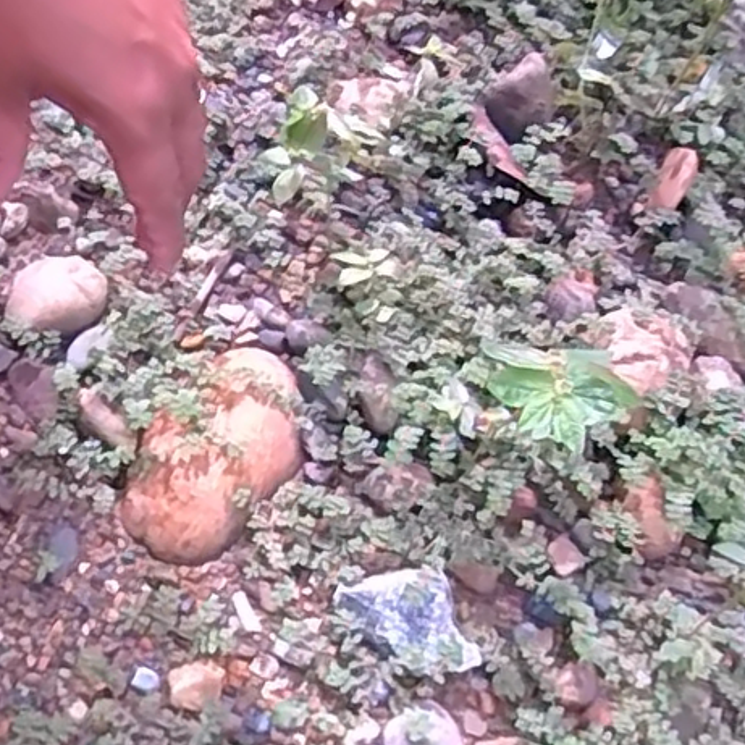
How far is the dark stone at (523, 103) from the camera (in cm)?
66.5
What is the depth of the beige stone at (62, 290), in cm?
56.4
